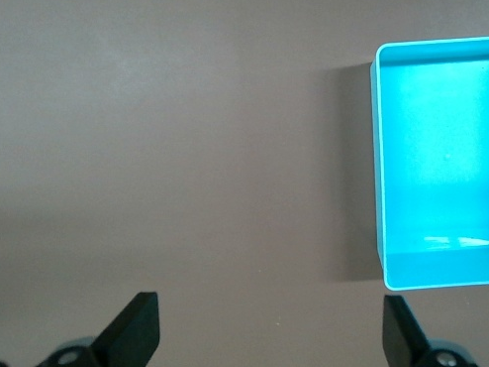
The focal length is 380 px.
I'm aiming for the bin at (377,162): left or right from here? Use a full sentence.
Measured against the claw, the bin at (377,162) lies right.
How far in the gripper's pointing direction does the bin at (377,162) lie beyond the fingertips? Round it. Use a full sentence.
The approach depth from the fingertips to the bin at (377,162) is about 15 inches.
